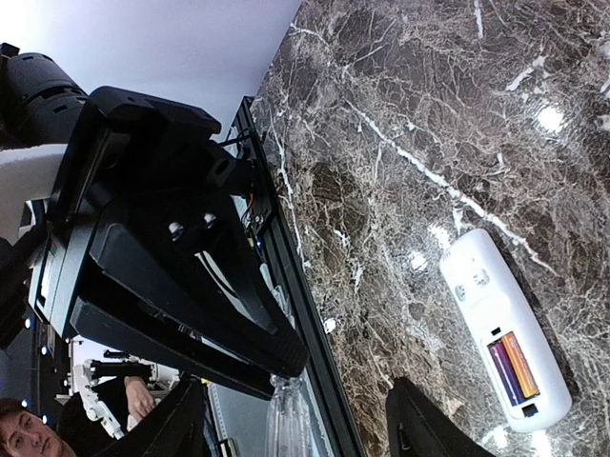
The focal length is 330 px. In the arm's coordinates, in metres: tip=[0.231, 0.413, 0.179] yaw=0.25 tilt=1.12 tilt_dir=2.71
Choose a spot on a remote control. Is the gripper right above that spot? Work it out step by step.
Remote control: pixel (503, 328)
Spot straight below the gripper: (499, 331)
Error right in the picture: about 0.003 m
Error up in the picture: about 0.001 m
Picture right, in the arm's axes = (cos(yaw), sin(yaw)) = (cos(0.25), sin(0.25)) = (0.969, 0.247)
Picture up, in the arm's axes = (-sin(yaw), cos(yaw)) = (-0.247, 0.969)
Move = error right * picture right + error up * picture up = 0.003 * (0.969, 0.247) + 0.001 * (-0.247, 0.969) = (0.003, 0.002) m
New position = tip + move = (0.231, 0.413) + (0.003, 0.002) = (0.234, 0.415) m
Length of the move = sqrt(0.003^2 + 0.002^2) = 0.004 m
Lined up (within 0.02 m)? 0.004 < 0.02, so yes
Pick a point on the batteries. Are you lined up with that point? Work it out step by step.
Batteries: pixel (515, 366)
Spot straight below the gripper: (499, 331)
Error right in the picture: about 0.012 m
Error up in the picture: about -0.022 m
Picture right, in the arm's axes = (cos(yaw), sin(yaw)) = (cos(0.25), sin(0.25)) = (0.969, 0.247)
Picture up, in the arm's axes = (-sin(yaw), cos(yaw)) = (-0.247, 0.969)
Move = error right * picture right + error up * picture up = 0.012 * (0.969, 0.247) + (-0.022) * (-0.247, 0.969) = (0.017, -0.018) m
New position = tip + move = (0.231, 0.413) + (0.017, -0.018) = (0.248, 0.395) m
Length of the move = sqrt(0.017^2 + (-0.018)^2) = 0.025 m
Lined up (within 0.02 m)? 0.025 >= 0.02, so no
